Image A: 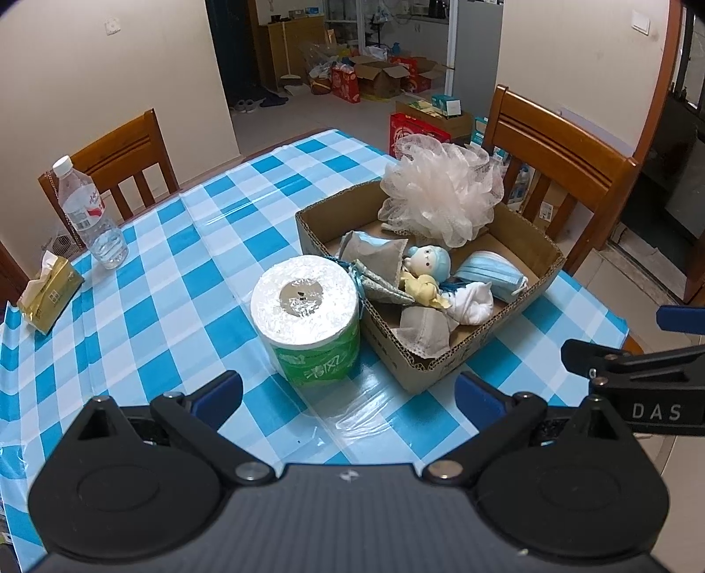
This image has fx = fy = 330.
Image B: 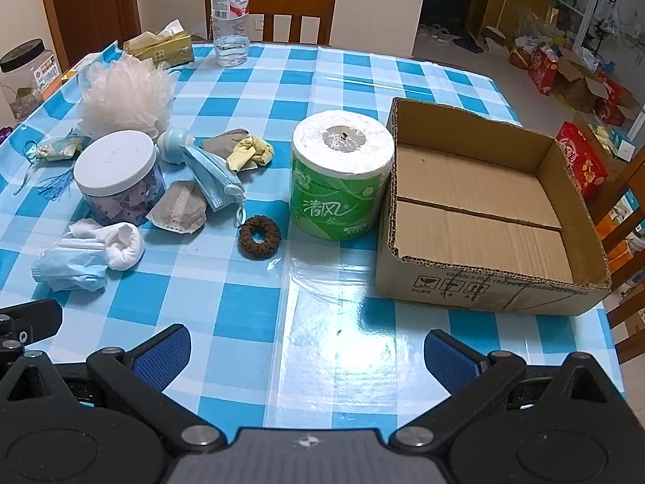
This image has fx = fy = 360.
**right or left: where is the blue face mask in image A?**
right

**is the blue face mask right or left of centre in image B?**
left

